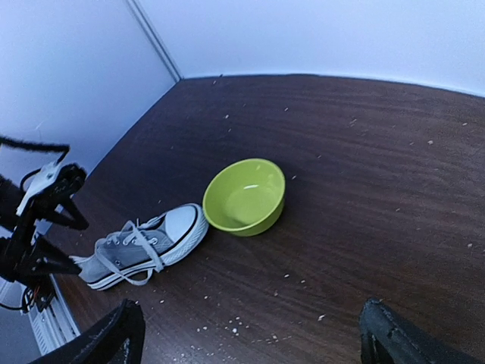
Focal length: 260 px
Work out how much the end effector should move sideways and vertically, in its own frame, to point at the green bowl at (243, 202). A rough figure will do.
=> left 7 millimeters, down 91 millimeters
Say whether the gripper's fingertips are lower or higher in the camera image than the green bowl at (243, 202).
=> lower
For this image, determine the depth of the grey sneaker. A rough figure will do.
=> 334 millimeters
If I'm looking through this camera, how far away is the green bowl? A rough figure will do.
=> 371 millimeters
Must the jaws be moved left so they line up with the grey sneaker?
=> yes
